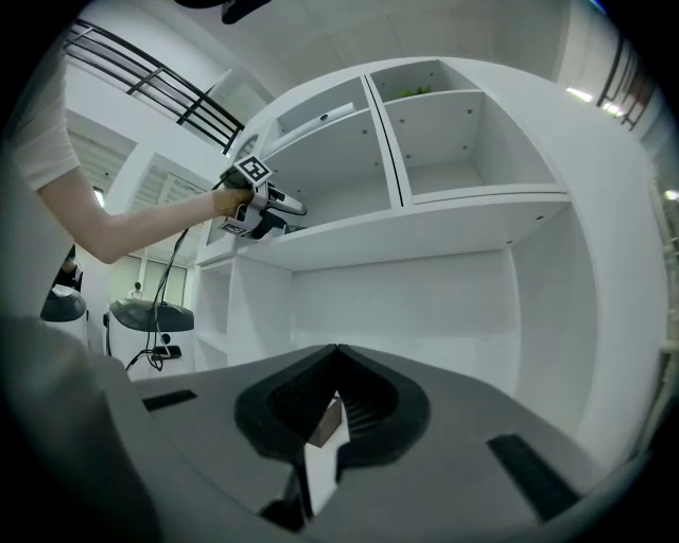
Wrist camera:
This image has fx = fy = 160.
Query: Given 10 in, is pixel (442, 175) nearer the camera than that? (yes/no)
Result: no
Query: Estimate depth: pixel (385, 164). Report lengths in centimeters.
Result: 23.9 cm
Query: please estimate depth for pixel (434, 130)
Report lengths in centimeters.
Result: 31.6 cm
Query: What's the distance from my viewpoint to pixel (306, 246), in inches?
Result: 13.3 in
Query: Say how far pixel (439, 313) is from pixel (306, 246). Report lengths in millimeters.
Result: 365 mm
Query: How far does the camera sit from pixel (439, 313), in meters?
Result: 0.361 m
